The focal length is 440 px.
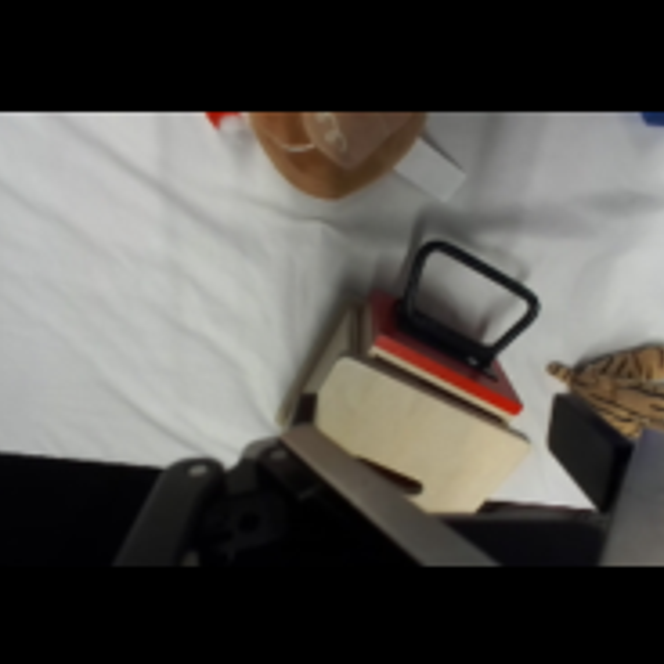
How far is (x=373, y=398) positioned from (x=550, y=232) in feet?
0.648

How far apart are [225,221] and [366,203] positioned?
0.378 feet

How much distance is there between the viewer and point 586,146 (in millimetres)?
315

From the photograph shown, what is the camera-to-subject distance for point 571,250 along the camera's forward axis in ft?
1.142

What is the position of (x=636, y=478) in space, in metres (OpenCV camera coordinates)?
(0.063, 0.030, 0.087)

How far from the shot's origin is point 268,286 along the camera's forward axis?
384 millimetres

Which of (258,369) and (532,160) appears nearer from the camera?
(532,160)

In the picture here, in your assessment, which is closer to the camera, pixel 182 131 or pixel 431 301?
pixel 182 131

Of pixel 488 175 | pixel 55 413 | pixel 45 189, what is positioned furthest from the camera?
pixel 55 413

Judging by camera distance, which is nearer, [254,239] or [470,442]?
[470,442]

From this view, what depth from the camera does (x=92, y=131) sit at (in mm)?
341

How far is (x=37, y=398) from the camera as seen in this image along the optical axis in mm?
458

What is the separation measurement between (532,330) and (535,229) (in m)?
0.090

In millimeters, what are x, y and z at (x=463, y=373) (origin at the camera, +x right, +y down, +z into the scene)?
(93, 29, 304)

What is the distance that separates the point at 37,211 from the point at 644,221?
0.487m

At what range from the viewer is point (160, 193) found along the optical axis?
1.170ft

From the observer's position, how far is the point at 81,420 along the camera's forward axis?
1.530ft

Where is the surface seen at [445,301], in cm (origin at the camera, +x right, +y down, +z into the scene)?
(9.9, -2.7, 37.6)

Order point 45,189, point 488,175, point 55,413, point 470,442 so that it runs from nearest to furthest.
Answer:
point 470,442, point 488,175, point 45,189, point 55,413

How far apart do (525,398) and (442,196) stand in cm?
21.1

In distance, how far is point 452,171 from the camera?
0.329 m

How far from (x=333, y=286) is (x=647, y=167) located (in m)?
0.253

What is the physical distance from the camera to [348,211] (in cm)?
35.0
